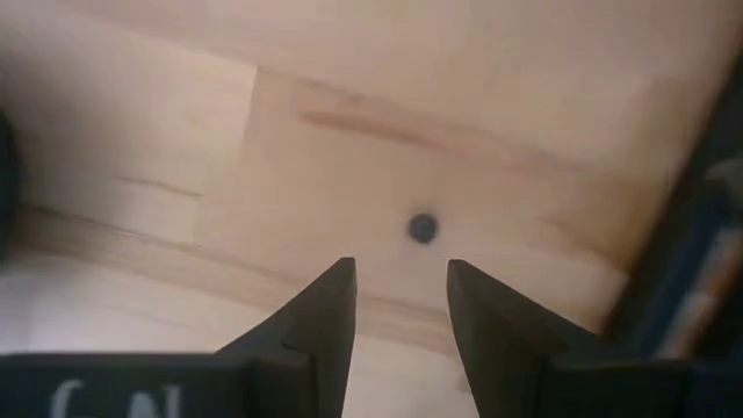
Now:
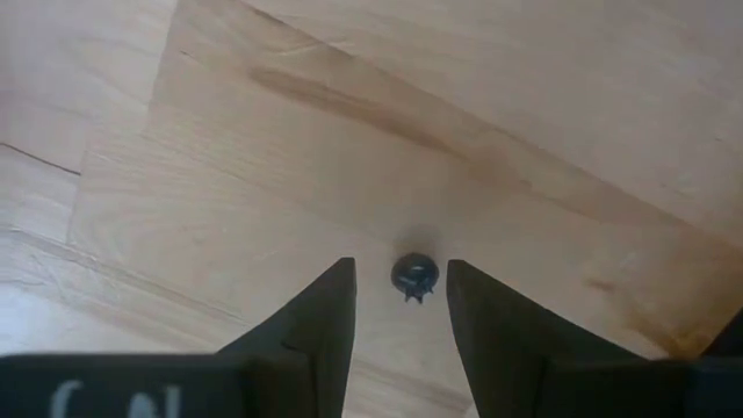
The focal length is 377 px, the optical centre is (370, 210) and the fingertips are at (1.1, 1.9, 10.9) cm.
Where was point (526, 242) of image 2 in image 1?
[496, 198]
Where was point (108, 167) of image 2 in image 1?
[218, 188]
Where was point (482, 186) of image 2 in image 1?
[461, 165]
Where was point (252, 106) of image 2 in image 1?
[307, 136]
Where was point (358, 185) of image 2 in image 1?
[378, 176]
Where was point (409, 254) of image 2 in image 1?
[416, 215]
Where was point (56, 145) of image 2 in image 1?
[185, 179]
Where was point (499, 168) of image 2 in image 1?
[472, 153]
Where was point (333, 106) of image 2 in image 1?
[359, 129]
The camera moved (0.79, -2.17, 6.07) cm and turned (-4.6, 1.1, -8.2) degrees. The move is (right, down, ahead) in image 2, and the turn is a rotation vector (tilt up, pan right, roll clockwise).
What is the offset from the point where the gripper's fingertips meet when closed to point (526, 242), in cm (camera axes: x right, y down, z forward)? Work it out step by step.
Match in image 1: (496, 198)
Lens distortion: small
Without the rotation = (496, 198) rotated by (4.6, -1.1, 8.2) degrees = (491, 185)
Shift in y = 185 - 242 = -57 px
Pixels from centre = 185 - 210 = -25 px
Depth = (focal length * move down - pixels from centre * move ahead) / shift = (377 * (-2.17) - (-25) * 6.07) / (-57) = (-818.09 - (-151.75)) / (-57) = -666.34 / (-57) = 11.7 cm
Right of the camera = (x - centre x) * depth / focal length = (526 - 370) * 11.7 / 377 = 4.8 cm
Down from the camera = (y - centre y) * depth / focal length = (242 - 210) * 11.7 / 377 = 1.0 cm
Offset = (right, down, depth) - fingertips = (4.8, 1.0, 11.7) - (1.1, 1.9, 10.9) = (3.7, -0.9, 0.8) cm
If I closed now, would that point be between the fingertips? maybe
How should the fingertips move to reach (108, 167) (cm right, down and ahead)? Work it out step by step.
Match in image 1: (218, 188)
Lens distortion: small
Without the rotation = (218, 188) rotated by (4.6, -1.1, 8.2) degrees = (215, 135)
Shift in x = 215 - 108 = 107 px
Pixels from centre = 215 - 370 = -155 px
Depth = (focal length * move right - pixels from centre * move ahead) / shift = (377 * 0.79 - (-155) * 6.07) / 107 = (297.83 - (-940.85)) / 107 = 1238.68 / 107 = 11.6 cm
Right of the camera = (x - centre x) * depth / focal length = (108 - 370) * 11.6 / 377 = -8.1 cm
Down from the camera = (y - centre y) * depth / focal length = (167 - 210) * 11.6 / 377 = -1.3 cm
Offset = (right, down, depth) - fingertips = (-8.1, -1.3, 11.6) - (1.1, 1.9, 10.9) = (-9.2, -3.2, 0.7) cm
If I closed now, would that point be between the fingertips? no
